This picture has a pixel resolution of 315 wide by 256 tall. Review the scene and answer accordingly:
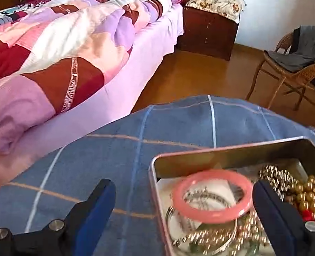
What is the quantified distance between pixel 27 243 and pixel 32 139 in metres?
0.436

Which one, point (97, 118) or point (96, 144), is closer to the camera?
point (96, 144)

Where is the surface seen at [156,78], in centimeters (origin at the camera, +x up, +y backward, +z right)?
(37.4, -158.7, -0.8)

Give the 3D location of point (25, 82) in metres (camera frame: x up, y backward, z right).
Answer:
(0.103, -0.418, -0.309)

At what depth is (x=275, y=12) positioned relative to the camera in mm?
1784

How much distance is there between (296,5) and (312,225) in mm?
2518

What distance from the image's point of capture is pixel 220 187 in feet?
0.640

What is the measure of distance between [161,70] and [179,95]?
356mm

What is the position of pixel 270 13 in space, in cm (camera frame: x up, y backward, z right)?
(124.6, -180.9, 118.8)

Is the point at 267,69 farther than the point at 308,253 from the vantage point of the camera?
Yes

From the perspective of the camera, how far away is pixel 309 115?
1.333 m

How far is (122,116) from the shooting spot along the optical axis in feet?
2.966

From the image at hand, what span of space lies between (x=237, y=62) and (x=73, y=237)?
2158mm

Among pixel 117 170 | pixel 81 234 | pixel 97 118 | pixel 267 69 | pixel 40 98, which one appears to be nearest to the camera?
pixel 81 234

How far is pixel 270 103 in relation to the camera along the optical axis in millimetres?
1024

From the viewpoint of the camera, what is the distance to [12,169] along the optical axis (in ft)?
1.306

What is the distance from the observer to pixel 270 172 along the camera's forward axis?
207mm

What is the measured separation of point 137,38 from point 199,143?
85.6 cm

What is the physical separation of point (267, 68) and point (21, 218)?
1479 mm

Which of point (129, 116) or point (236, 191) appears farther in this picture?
point (129, 116)

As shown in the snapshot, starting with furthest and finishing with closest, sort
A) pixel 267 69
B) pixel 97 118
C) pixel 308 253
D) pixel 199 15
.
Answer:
pixel 199 15 → pixel 267 69 → pixel 97 118 → pixel 308 253

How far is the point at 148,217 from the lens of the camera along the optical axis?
7.46 inches

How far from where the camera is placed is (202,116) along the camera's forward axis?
0.939ft
